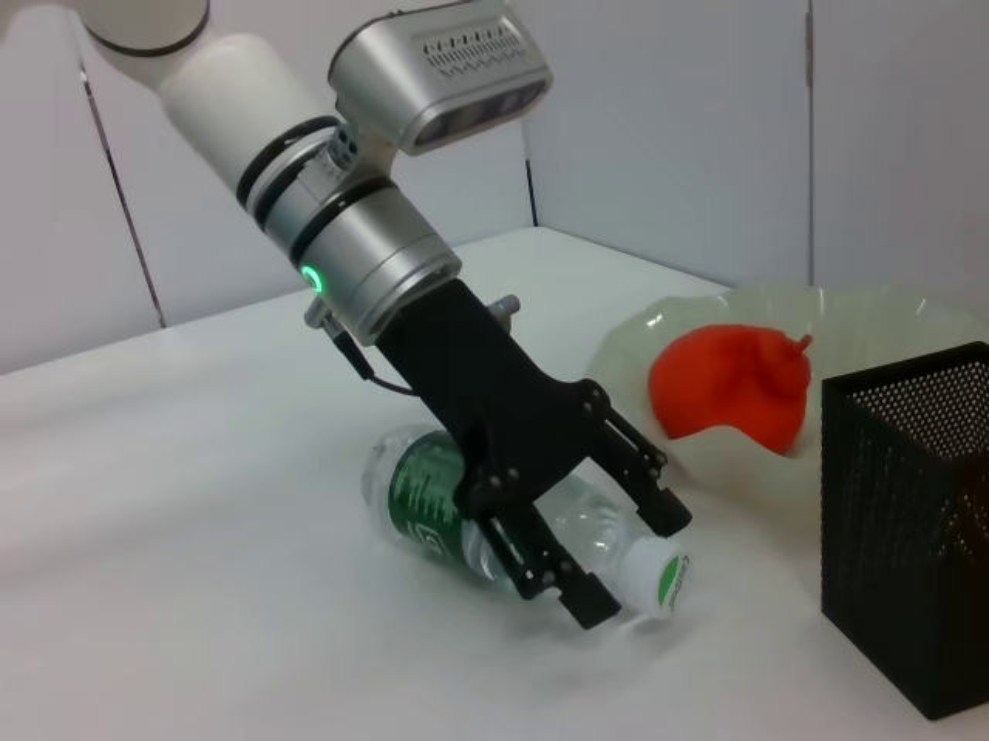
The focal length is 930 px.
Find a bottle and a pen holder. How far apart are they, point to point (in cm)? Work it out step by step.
Bottle: at (413, 471), depth ≈ 46.2 cm
Pen holder: at (915, 443), depth ≈ 31.3 cm
Gap across the image ≈ 18.3 cm
Depth gap = 46.2 - 31.3 = 14.9 cm
Total distance = √(gap across the image² + depth gap²) = √(18.3² + 14.9²) = 23.6 cm
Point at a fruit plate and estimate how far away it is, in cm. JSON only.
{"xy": [863, 328], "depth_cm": 58.5}
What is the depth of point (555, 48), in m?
0.898
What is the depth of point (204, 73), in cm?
39.9
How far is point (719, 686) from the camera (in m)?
0.380
